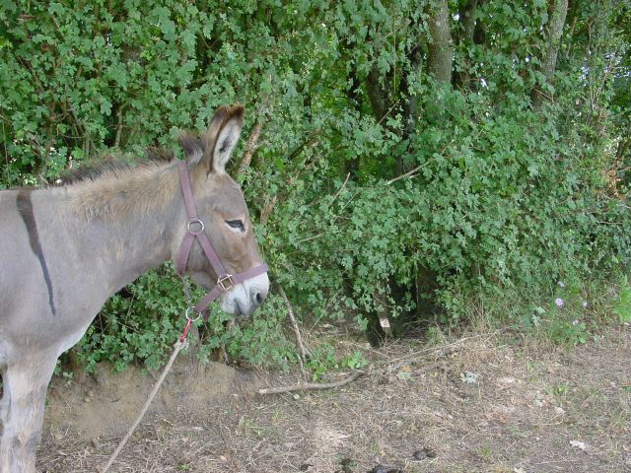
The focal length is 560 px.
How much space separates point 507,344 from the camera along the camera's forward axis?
5.34 metres

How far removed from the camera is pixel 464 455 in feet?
12.3

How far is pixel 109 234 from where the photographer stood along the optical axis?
9.08ft

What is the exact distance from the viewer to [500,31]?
5574mm

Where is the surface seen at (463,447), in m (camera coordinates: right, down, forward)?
(1.02, 1.46, 3.84)

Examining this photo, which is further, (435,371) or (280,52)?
(435,371)

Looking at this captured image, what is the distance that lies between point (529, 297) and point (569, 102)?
2208 mm

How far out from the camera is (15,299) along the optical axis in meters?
2.52

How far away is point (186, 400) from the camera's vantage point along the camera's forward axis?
4203mm

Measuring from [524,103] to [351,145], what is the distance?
79.3 inches

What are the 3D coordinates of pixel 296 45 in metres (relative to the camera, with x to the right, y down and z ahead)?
(-0.14, -1.42, 4.16)

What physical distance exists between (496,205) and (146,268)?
3.47 metres

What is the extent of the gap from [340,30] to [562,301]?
11.9 feet

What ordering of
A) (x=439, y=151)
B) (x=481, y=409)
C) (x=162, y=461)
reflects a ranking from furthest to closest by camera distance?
1. (x=439, y=151)
2. (x=481, y=409)
3. (x=162, y=461)

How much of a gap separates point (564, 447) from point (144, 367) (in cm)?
304

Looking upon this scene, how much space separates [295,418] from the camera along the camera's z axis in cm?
421

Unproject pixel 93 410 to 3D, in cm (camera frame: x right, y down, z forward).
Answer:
(-156, 122, 392)

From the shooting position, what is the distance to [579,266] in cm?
621

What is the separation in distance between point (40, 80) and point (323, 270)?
2567mm

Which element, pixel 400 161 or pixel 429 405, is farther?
pixel 400 161

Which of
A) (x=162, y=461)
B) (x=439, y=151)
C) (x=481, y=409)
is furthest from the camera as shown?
(x=439, y=151)

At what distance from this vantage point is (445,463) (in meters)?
3.63

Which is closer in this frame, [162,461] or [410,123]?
[162,461]
